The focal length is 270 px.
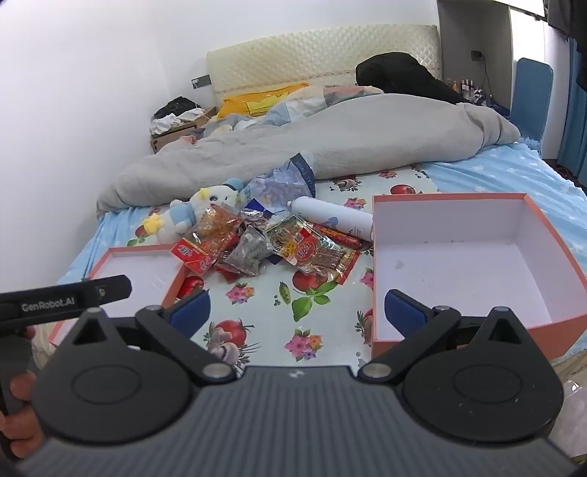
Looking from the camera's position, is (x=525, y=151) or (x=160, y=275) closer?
(x=160, y=275)

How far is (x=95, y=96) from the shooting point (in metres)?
1.172

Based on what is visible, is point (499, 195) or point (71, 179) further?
point (71, 179)

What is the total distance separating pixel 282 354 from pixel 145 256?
1.562 ft

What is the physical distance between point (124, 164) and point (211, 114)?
2.768ft

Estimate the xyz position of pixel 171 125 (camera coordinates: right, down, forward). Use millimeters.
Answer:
(-940, -753, 1768)

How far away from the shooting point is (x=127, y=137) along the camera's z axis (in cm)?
152.4

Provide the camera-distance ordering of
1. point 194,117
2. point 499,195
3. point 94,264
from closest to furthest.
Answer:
1. point 499,195
2. point 94,264
3. point 194,117

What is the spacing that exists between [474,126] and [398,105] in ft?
0.974

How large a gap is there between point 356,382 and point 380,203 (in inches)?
18.37

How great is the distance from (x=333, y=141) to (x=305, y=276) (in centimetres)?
48.0

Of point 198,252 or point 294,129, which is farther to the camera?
point 294,129

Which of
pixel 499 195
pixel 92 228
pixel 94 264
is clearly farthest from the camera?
pixel 92 228

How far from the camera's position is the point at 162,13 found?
61.37 inches

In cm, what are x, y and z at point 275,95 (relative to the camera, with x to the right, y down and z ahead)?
(-15.0, -87.4, 167.1)

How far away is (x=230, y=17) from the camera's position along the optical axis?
63.63 inches

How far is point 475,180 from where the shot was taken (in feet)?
2.139

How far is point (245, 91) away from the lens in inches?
74.45

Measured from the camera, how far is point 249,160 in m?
0.821

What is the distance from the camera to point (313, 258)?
1.763ft

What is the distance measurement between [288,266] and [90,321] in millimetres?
486

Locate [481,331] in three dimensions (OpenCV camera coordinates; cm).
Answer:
(5.5, 3.1, 6.3)

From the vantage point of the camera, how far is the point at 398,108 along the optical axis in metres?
0.888
